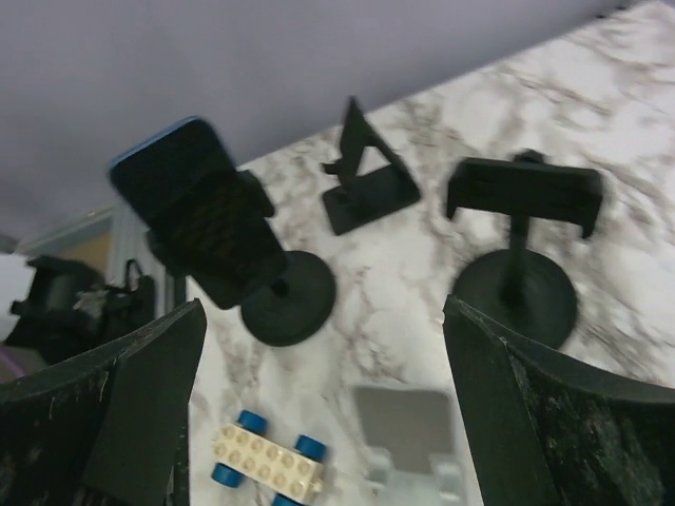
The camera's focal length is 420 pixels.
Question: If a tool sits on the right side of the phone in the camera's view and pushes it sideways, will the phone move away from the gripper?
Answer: yes

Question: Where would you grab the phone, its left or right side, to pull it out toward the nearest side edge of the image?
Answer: left

